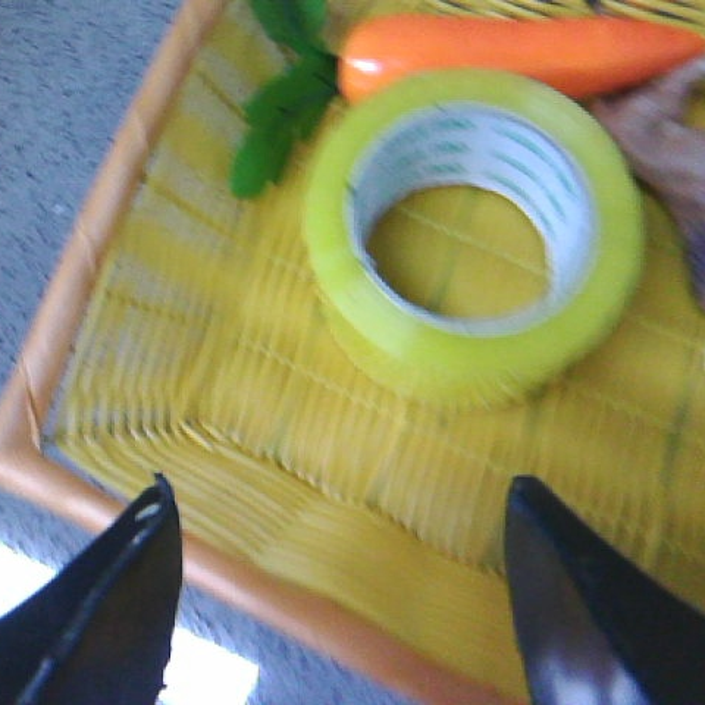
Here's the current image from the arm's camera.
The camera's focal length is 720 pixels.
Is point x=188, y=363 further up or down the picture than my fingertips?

up

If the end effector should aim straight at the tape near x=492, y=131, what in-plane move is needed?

right 5.9 cm; up 4.9 cm

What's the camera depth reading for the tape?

approximately 26.2 cm

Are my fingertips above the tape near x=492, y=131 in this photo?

no

